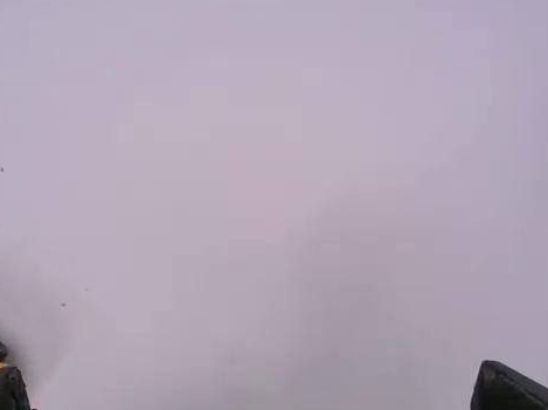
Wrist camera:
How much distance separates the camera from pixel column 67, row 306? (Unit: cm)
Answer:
18.9 cm
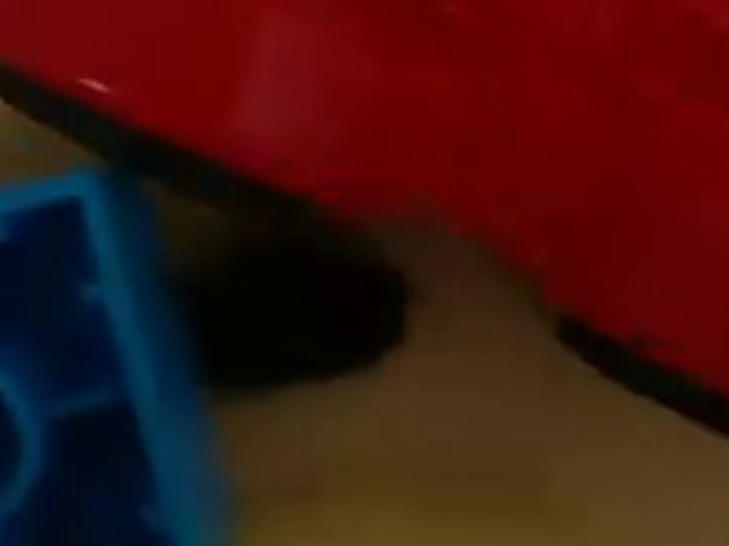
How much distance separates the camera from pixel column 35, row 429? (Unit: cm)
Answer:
7.6 cm
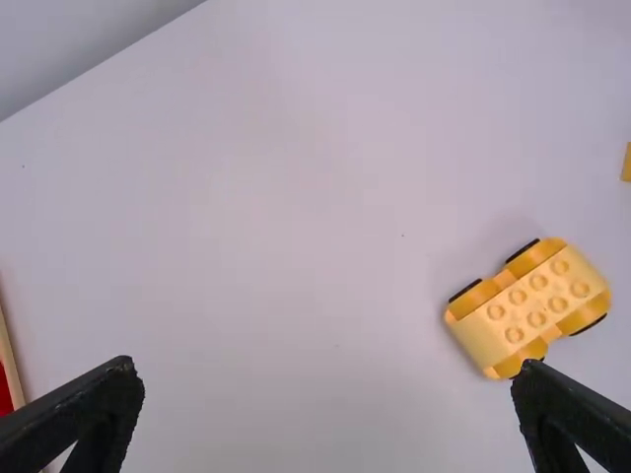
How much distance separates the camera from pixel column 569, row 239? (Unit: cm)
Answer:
26.8 cm
